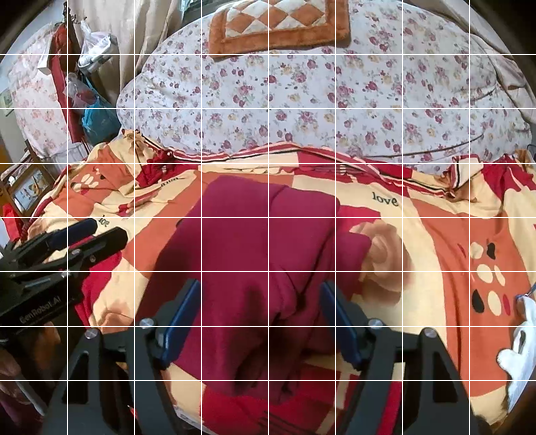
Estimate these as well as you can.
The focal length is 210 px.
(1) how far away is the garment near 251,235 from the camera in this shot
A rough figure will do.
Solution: approximately 0.21 meters
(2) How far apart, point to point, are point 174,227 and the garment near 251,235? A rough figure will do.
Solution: approximately 0.19 meters
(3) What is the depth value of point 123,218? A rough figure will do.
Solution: approximately 0.42 meters
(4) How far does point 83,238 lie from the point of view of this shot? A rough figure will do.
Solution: approximately 0.15 meters
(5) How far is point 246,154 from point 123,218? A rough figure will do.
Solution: approximately 0.35 meters
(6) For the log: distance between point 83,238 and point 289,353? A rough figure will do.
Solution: approximately 0.22 meters
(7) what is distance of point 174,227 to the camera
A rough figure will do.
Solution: approximately 0.34 meters
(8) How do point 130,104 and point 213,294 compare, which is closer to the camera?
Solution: point 213,294
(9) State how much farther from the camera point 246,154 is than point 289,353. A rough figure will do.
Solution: approximately 0.35 meters
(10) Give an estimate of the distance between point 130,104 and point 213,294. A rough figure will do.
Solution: approximately 0.90 meters
